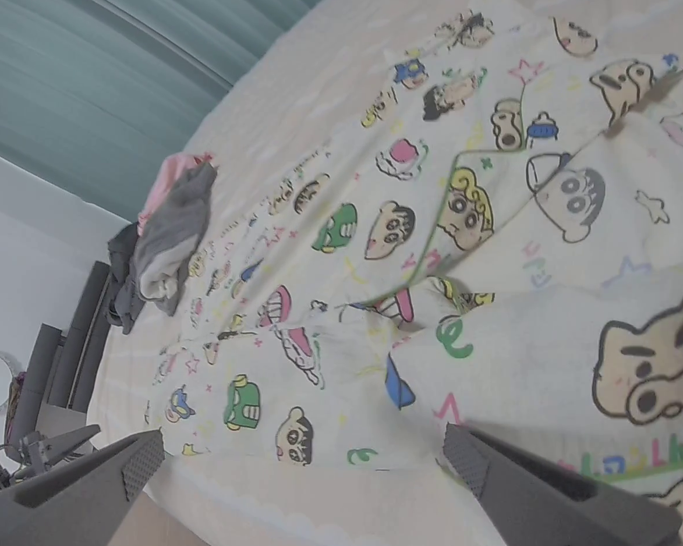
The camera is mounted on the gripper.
Please tell me the depth of the point at (425,475) as seen from the camera. (in millimetres) Answer: It's roughly 136 mm from the lens.
Looking at this photo, what's the depth of the point at (206,130), in millimetres? Answer: Maybe 1102 mm.
If you measured straight from the point at (322,183) to the point at (468,143) with a ruler, what would you get, in millimetres? Answer: My estimate is 147 mm.
Depth reading at the point at (322,183), in millimetres? Answer: The point at (322,183) sits about 301 mm away.
Looking at this photo, what's the depth of the point at (93,277), in millimetres? Answer: Depth: 1931 mm.
Which one's further back, the point at (191,27) or the point at (373,67)? Answer: Farther: the point at (191,27)
